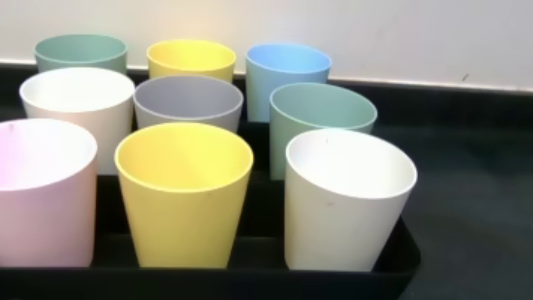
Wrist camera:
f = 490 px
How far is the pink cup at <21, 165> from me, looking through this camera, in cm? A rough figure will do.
29 cm.
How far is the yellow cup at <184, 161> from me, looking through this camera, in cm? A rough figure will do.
29 cm.
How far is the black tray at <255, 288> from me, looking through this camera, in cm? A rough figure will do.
27 cm.
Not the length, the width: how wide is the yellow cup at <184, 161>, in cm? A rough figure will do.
6 cm.
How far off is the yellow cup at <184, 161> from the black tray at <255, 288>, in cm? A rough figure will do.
9 cm.
